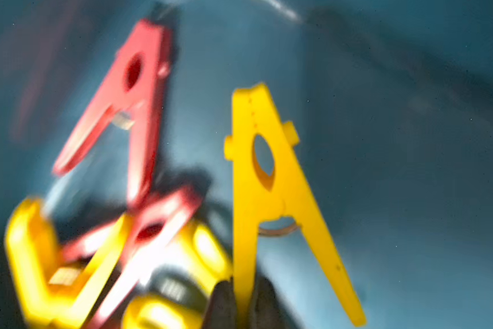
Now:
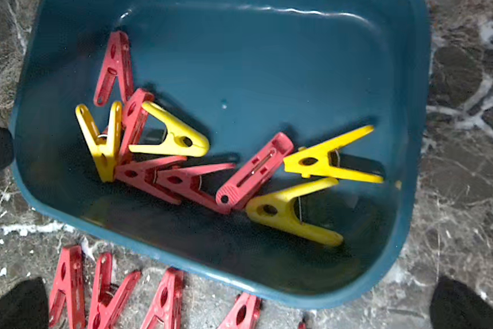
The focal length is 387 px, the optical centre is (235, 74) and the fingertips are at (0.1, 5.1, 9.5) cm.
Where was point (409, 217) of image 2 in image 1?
out of view
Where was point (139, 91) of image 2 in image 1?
[174, 188]
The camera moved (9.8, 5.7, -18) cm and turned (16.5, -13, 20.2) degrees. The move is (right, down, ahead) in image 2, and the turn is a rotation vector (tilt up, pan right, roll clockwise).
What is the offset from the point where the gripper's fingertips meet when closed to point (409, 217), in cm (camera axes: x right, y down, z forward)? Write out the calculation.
In image 1: out of view, so can't triangulate
Estimated depth ~ 16.0 cm
Right of the camera ~ 7.2 cm
Down from the camera ~ 5.5 cm
From the fingertips = (right, down, depth) - fingertips = (7.2, 5.5, 16.0) - (0.1, 5.1, 9.5) = (7.1, 0.4, 6.5) cm
Between the fingers? no
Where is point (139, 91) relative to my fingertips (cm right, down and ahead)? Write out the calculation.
In image 1: (174, 188)
Lens distortion: small
With the camera's turn undone = (174, 188) rotated by (-16.5, 13, -20.2) degrees = (330, 323)
Shift in y = 323 - 91 = 232 px
Pixels from centre = 323 - 74 = 249 px
Depth = (focal length * move down - pixels from centre * move ahead) / shift = (387 * 5.7 - 249 * (-18)) / 232 = (2205.9 - (-4482)) / 232 = 6687.9 / 232 = 28.8 cm
Right of the camera ~ -7.2 cm
Down from the camera ~ 1.1 cm
From the fingertips = (right, down, depth) - fingertips = (-7.2, 1.1, 28.8) - (0.1, 5.1, 9.5) = (-7.3, -4.0, 19.3) cm
Between the fingers? no
